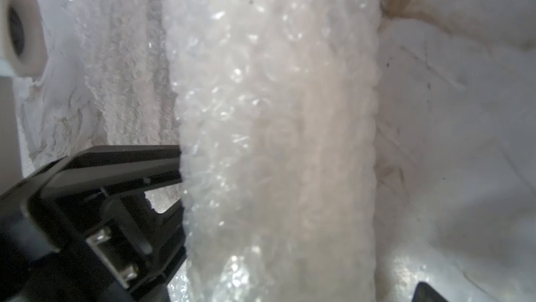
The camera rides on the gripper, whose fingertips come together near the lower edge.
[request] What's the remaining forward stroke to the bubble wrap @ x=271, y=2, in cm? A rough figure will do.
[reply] 2 cm
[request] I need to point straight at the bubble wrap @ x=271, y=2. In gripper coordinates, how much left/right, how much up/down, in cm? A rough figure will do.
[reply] left by 1 cm, then up by 9 cm
